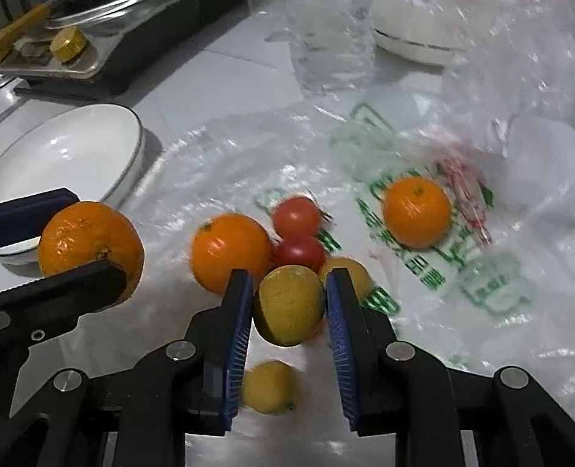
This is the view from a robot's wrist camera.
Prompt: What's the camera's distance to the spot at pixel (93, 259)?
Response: roughly 12.5 centimeters

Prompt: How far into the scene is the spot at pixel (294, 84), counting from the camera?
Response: roughly 34.4 centimeters

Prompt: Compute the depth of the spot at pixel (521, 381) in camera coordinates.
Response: roughly 6.7 centimeters

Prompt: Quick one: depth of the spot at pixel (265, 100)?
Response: roughly 33.1 centimeters

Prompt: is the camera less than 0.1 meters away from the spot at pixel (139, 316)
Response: no

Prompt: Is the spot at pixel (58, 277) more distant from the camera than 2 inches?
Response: yes

